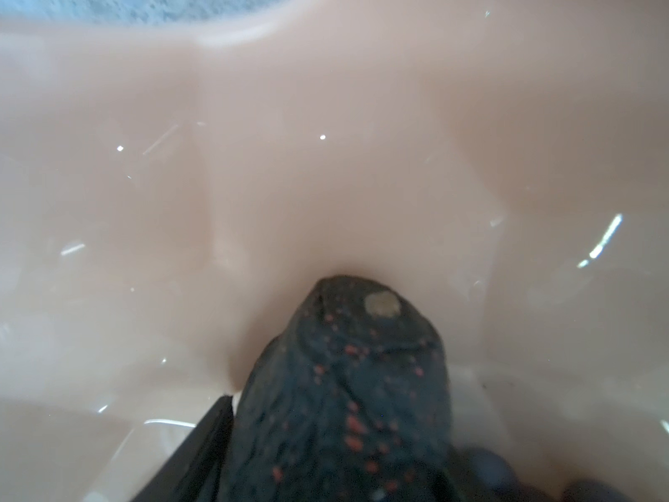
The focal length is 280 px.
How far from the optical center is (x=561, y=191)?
0.210 ft

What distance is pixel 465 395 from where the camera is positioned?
9.2cm

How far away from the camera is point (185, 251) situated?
2.76 inches

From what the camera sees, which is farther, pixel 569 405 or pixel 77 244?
pixel 569 405

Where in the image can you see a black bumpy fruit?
(351, 369)

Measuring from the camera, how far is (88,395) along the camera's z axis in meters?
0.077

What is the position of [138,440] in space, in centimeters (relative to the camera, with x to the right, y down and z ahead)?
(-6.1, 5.5, 8.4)

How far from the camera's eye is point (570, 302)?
7.5cm

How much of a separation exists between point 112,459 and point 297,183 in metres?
0.096

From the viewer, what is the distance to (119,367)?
77 millimetres

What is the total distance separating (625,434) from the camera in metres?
0.086

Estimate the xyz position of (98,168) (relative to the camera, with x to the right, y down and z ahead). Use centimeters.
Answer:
(-5.5, -1.8, 6.2)

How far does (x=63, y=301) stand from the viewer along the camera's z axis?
6.8cm

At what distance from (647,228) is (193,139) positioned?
0.101 m

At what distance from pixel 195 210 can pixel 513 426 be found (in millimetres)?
114

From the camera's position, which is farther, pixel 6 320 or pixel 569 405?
pixel 569 405

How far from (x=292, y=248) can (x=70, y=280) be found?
0.186 ft
